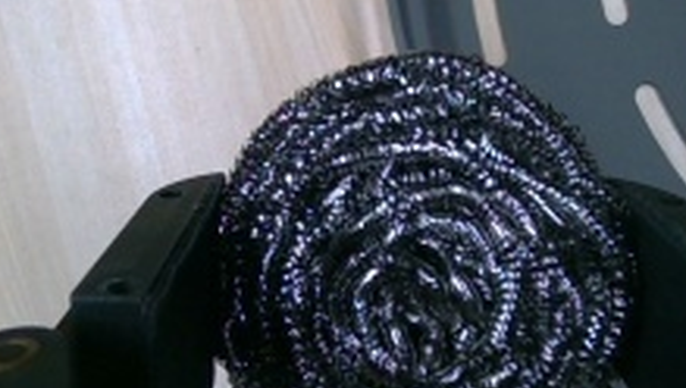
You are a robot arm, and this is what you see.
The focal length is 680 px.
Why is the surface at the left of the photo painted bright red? It isn't red; the surface at the left is a pale, wood-like beige.
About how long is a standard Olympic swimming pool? A standard Olympic swimming pool is 50 metres long.
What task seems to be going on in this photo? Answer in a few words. Gripping a metal scouring pad
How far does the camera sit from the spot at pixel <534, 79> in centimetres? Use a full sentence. The distance from the camera to the spot at pixel <534, 79> is 21.8 centimeters.
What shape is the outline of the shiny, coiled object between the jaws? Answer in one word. Round
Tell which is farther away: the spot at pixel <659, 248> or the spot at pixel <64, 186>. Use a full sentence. Depth comparison of the spot at pixel <659, 248> and the spot at pixel <64, 186>: the farther is the spot at pixel <64, 186>.
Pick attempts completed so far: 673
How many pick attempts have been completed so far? 673 pick attempts have been completed so far.
